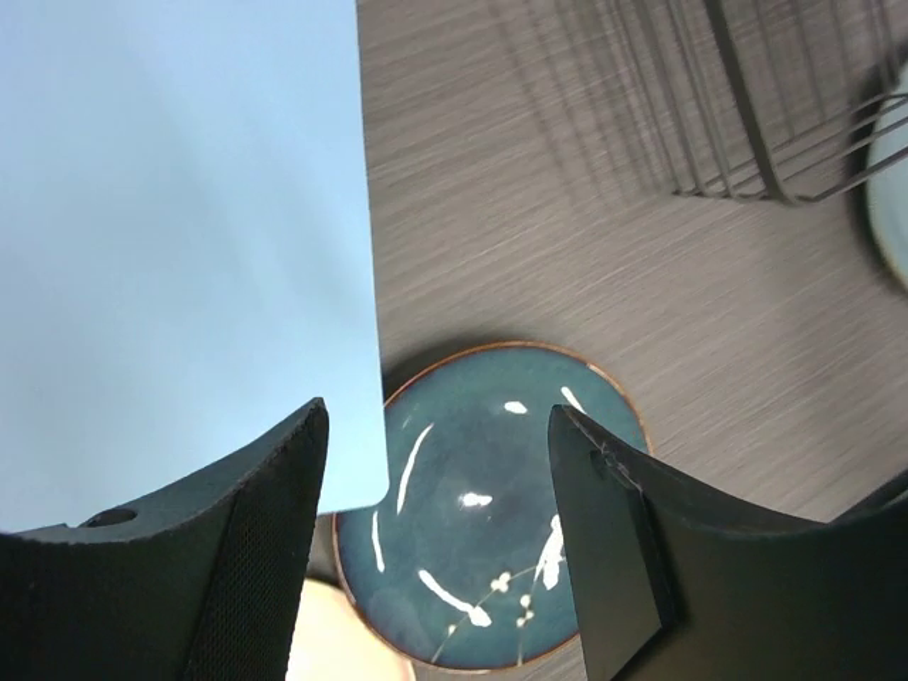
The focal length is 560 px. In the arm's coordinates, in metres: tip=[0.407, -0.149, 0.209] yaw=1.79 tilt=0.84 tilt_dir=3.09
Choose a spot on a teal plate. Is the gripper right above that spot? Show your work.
Teal plate: pixel (451, 566)
Spot straight below the gripper: (358, 353)
Offset right in the picture ~ 0.062 m
Offset up in the picture ~ -0.144 m
Picture right, in the arm's axes = (cos(yaw), sin(yaw)) = (cos(1.79), sin(1.79)) = (-0.217, 0.976)
Picture up, in the arm's axes = (-sin(yaw), cos(yaw)) = (-0.976, -0.217)
Move = offset right * picture right + offset up * picture up = 0.062 * (-0.217, 0.976) + (-0.144) * (-0.976, -0.217) = (0.127, 0.092) m
Target = tip + move = (0.407, -0.149) + (0.127, 0.092) = (0.534, -0.057) m
Distance to move = sqrt(0.127**2 + 0.092**2) = 0.157 m
Lined up (within 0.02 m)? 0.157 >= 0.02, so no
